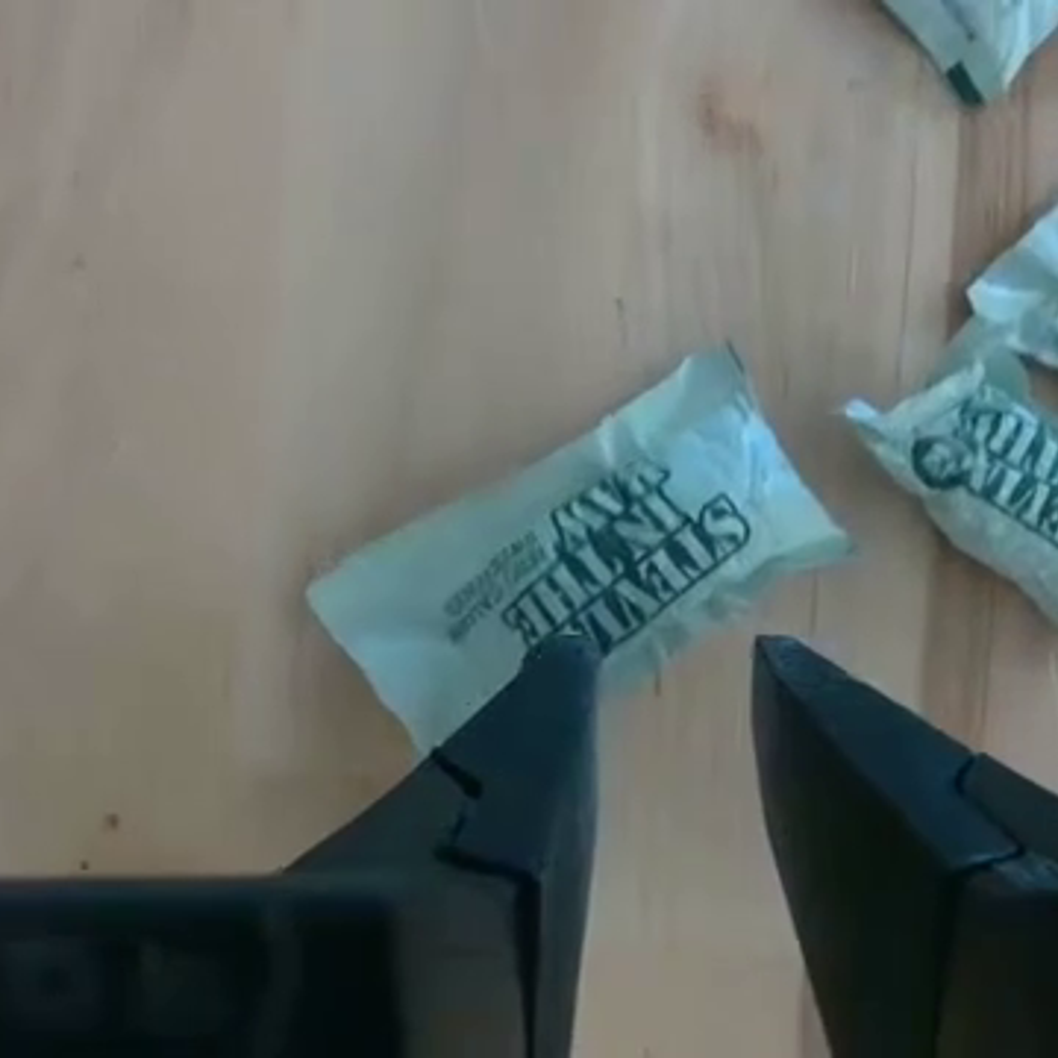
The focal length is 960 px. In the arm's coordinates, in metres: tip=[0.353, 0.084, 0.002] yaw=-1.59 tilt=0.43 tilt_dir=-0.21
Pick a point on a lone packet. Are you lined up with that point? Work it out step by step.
Lone packet: pixel (495, 636)
Going straight down, the gripper lands at: (677, 677)
Error right in the image ~ -0.023 m
Error up in the image ~ 0.006 m
Image right, in the arm's axes = (cos(yaw), sin(yaw)) = (cos(-1.59), sin(-1.59)) = (-0.019, -1.000)
Image up, in the arm's axes = (-sin(yaw), cos(yaw)) = (1.000, -0.019)
Move = error right * image right + error up * image up = -0.023 * (-0.019, -1.000) + 0.006 * (1.000, -0.019) = (0.006, 0.023) m
New position = tip + move = (0.353, 0.084) + (0.006, 0.023) = (0.359, 0.107) m
Distance to move = sqrt(0.006**2 + 0.023**2) = 0.024 m
Lined up (within 0.02 m)? 0.024 >= 0.02, so no
